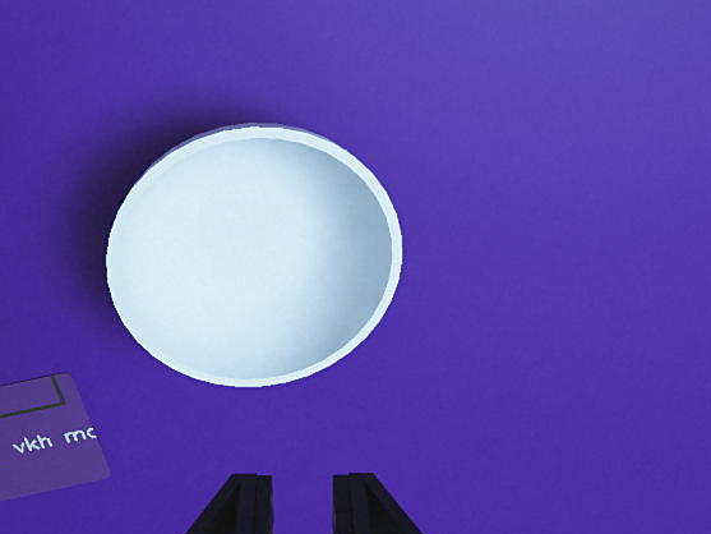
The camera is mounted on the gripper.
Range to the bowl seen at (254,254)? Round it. around 10 in
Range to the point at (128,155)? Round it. around 9 in
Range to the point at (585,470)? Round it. around 13 in
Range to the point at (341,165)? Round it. around 9 in
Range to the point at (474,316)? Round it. around 11 in
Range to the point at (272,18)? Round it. around 8 in
